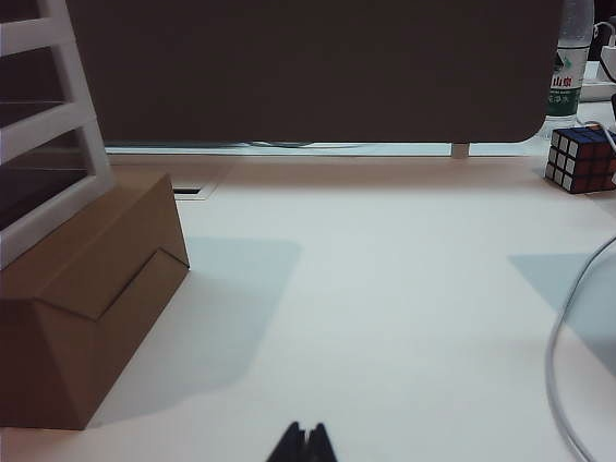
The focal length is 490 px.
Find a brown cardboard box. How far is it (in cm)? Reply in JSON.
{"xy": [88, 291], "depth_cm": 28.8}
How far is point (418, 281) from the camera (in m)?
0.419
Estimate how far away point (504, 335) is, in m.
0.359
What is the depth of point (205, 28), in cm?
60.0
